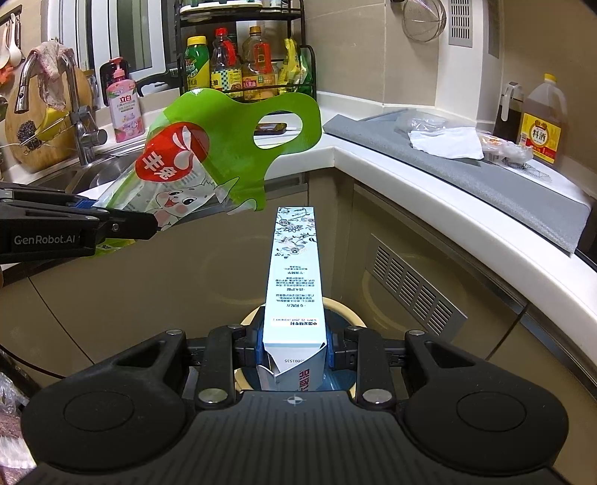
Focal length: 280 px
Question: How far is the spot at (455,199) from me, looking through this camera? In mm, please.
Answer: 311 mm

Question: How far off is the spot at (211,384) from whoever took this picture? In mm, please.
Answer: 61 mm

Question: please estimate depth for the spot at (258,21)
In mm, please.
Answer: 724 mm

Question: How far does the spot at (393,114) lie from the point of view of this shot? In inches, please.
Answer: 23.9 in

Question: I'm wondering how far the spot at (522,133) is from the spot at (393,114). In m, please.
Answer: 0.358 m

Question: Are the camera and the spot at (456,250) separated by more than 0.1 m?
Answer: yes

